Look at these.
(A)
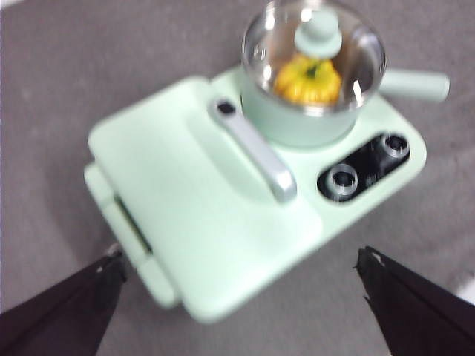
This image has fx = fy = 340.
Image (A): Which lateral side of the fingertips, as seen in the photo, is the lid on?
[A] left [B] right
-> B
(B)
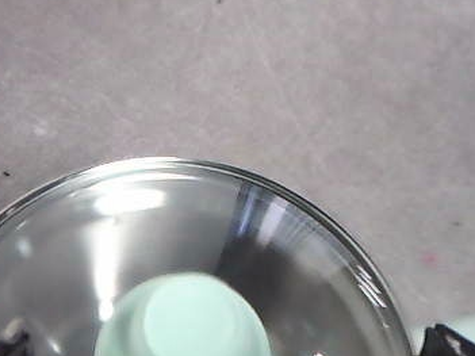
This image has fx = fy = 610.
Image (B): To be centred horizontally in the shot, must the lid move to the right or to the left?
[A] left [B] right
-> B
